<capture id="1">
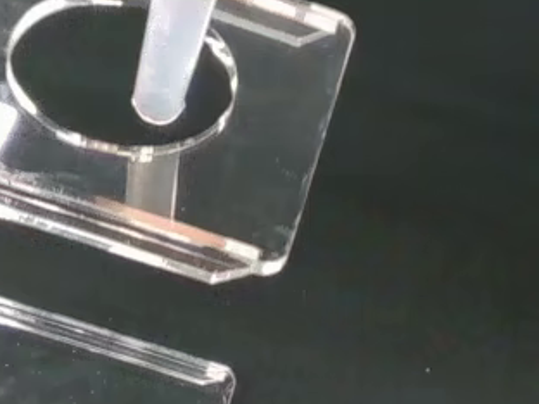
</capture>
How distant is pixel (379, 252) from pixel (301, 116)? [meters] 0.230
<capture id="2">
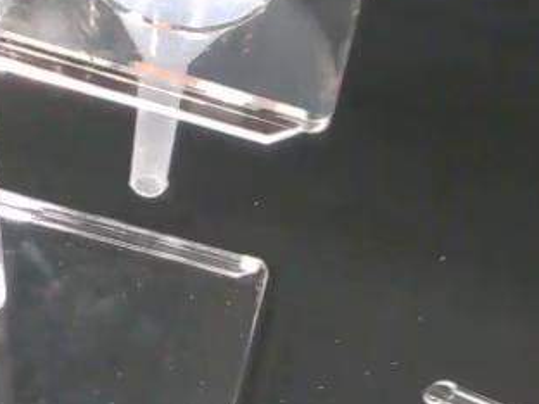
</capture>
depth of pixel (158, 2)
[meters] 0.224
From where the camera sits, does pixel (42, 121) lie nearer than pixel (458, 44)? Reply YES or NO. YES
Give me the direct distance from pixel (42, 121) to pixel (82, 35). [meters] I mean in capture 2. 0.227
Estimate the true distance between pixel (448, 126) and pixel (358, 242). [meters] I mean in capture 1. 0.089
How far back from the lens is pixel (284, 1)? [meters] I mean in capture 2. 0.249
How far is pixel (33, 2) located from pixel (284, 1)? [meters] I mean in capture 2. 0.056
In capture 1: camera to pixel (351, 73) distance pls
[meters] 0.509
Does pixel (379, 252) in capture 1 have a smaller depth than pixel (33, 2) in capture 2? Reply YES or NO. NO
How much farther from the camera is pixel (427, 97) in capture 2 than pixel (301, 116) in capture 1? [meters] 0.280
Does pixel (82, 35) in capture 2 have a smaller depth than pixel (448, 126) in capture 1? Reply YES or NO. YES
